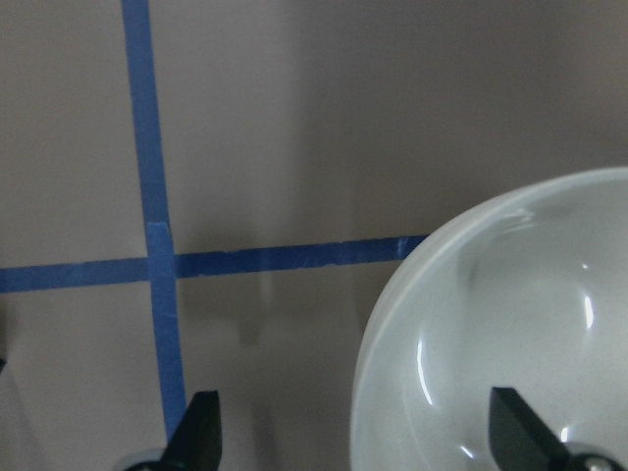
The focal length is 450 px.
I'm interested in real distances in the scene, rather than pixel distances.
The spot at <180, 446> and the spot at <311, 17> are 15.5 centimeters apart.
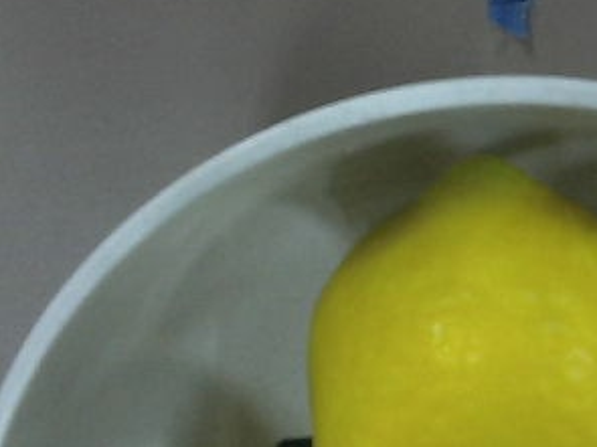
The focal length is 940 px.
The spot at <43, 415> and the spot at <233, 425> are 5.2 centimeters apart.
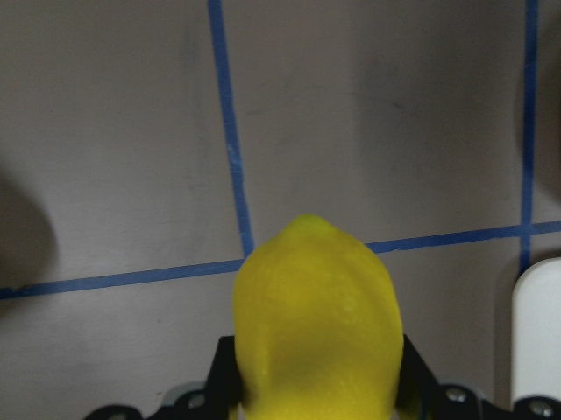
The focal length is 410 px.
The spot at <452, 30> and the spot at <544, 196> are 16.0 centimeters apart.
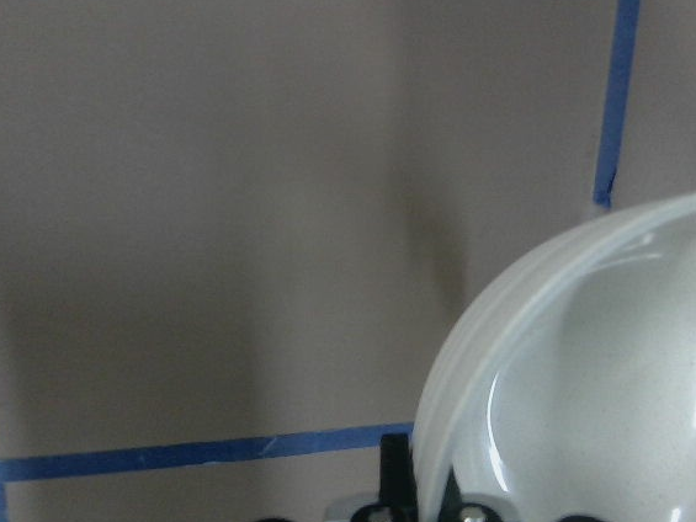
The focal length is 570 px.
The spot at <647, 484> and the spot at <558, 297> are 7.8 centimeters apart.
